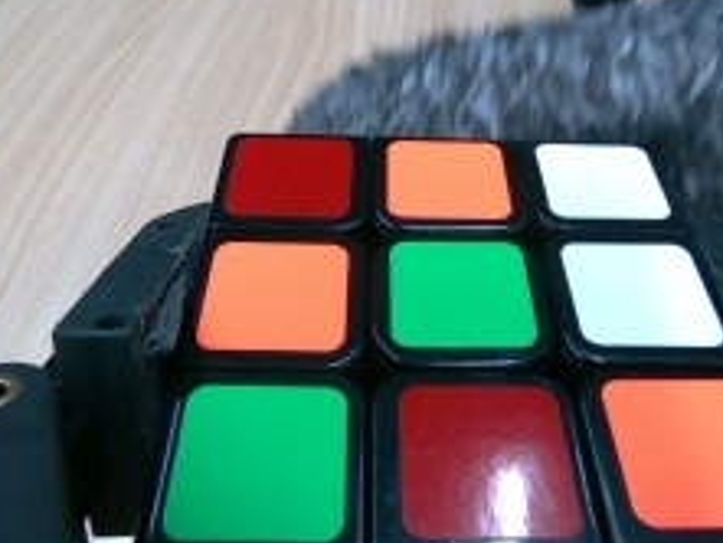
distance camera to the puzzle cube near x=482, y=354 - 7.7 cm
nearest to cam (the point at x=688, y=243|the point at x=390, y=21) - the point at x=688, y=243
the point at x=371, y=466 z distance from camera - 6.9 cm
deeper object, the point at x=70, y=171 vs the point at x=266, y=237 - the point at x=70, y=171
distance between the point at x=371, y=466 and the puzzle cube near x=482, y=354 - 1.7 cm
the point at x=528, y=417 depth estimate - 7.2 cm
